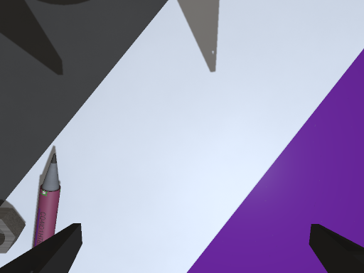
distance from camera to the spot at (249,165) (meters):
0.235
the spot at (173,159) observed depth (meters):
0.231
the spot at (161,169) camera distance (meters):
0.233
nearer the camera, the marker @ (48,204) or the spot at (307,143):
marker @ (48,204)
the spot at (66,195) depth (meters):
0.237
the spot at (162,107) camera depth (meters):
0.218
